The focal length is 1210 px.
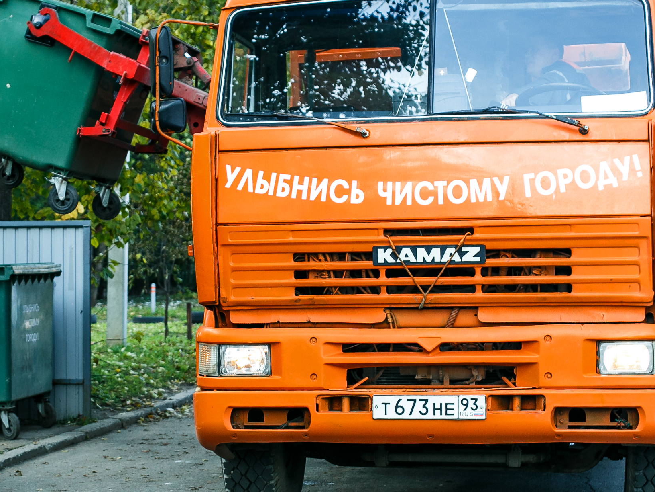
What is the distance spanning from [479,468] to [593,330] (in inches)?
41.4

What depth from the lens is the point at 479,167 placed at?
5653 millimetres

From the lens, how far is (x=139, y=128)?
819 cm

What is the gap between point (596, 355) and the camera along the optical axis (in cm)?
558

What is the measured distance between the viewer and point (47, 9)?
27.0 ft

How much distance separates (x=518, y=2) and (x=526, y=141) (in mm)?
808

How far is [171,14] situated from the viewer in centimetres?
1162

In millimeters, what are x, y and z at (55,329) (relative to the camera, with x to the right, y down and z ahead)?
(-2449, 749, 10732)

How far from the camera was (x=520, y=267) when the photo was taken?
5.67 meters

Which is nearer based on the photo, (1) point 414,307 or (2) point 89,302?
(1) point 414,307

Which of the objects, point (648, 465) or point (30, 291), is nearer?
point (648, 465)

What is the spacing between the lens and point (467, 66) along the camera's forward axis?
5.96 metres

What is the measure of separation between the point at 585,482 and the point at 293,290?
3.28 m

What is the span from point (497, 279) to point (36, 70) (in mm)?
4074

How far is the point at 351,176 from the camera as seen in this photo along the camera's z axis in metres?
5.73

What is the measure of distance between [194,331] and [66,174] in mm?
13545

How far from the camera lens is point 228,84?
6113 mm

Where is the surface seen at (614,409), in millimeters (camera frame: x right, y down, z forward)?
(1306, 746, 5620)

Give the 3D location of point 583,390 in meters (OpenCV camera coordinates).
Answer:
(1.15, 0.65, 5.55)

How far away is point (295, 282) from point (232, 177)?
0.59m
